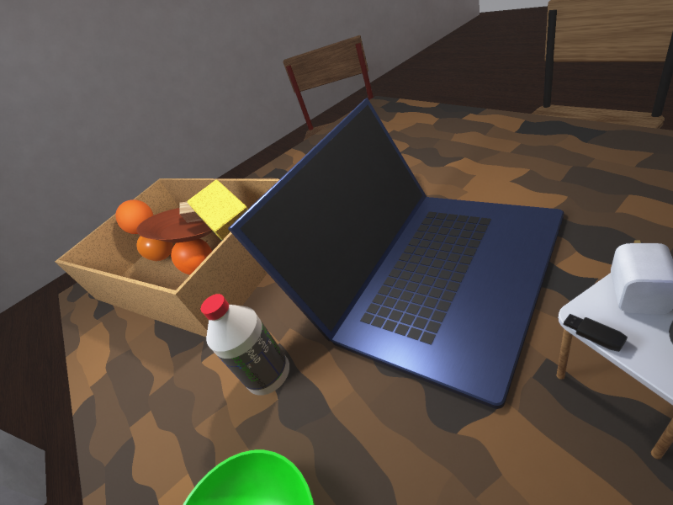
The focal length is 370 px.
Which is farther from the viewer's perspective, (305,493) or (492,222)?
(492,222)

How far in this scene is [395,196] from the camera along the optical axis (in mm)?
661

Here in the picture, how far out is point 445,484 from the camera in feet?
1.231

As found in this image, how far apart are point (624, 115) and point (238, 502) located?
168.6 cm

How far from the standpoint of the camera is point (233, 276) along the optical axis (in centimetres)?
64.0

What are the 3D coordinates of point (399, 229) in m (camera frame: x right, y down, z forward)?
(0.112, -0.041, 0.657)

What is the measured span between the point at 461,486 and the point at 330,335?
0.792 feet

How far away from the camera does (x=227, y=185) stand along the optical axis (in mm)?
807

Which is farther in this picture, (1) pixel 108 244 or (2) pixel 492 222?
(1) pixel 108 244

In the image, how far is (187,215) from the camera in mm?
776

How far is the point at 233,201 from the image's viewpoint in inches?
27.14

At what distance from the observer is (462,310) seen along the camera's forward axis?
506 millimetres

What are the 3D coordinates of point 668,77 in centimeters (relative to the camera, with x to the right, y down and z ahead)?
(108.2, -56.9, 120.1)

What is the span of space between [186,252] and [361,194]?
0.366m

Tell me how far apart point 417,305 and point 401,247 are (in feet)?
0.442

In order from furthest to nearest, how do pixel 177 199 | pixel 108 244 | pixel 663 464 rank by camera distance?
1. pixel 177 199
2. pixel 108 244
3. pixel 663 464

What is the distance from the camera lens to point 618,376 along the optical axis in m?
0.400
